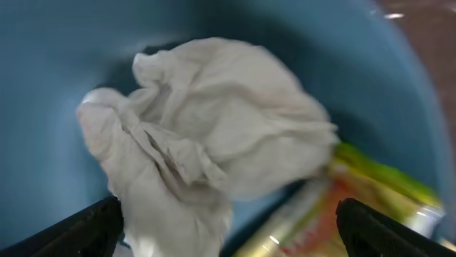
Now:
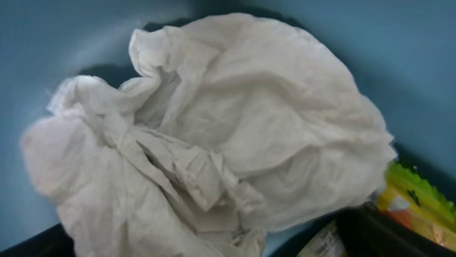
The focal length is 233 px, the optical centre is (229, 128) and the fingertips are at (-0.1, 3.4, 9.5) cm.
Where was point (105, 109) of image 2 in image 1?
[122, 109]
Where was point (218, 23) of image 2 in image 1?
[199, 46]
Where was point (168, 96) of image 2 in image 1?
[164, 102]
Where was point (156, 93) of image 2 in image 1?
[155, 100]
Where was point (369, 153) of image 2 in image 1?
[313, 138]
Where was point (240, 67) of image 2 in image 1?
[215, 78]
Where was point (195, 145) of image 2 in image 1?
[185, 137]
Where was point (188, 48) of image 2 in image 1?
[176, 66]
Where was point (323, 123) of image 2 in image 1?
[278, 118]
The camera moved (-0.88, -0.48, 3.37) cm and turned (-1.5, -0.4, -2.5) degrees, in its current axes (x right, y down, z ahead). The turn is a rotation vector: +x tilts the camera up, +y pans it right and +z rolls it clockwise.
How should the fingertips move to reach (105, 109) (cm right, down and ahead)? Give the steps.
Same point in image 1: (122, 109)
Lens distortion: small, but the parallax is too slight for a reliable depth
Estimated depth ≈ 7.9 cm
Right of the camera = (x - centre x) · depth / focal length = (105 - 229) · 7.9 / 233 = -4.2 cm
Down from the camera = (y - centre y) · depth / focal length = (109 - 128) · 7.9 / 233 = -0.6 cm
From the fingertips = (right, down, depth) - fingertips = (-4.2, -0.6, 7.9) - (-0.1, 3.4, 9.5) = (-4.1, -4.0, -1.6) cm
Between the fingers? no
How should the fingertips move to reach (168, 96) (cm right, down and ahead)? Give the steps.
Same point in image 1: (164, 102)
Lens distortion: small
Without the rotation = (164, 102) rotated by (1.5, 0.4, 2.5) degrees = (167, 93)
Shift in y = 93 - 96 = -3 px, too small to triangulate
Estimated depth ≈ 8.6 cm
Right of the camera = (x - centre x) · depth / focal length = (168 - 229) · 8.6 / 233 = -2.3 cm
Down from the camera = (y - centre y) · depth / focal length = (96 - 128) · 8.6 / 233 = -1.2 cm
From the fingertips = (right, down, depth) - fingertips = (-2.3, -1.2, 8.6) - (-0.1, 3.4, 9.5) = (-2.2, -4.6, -0.9) cm
Between the fingers? no
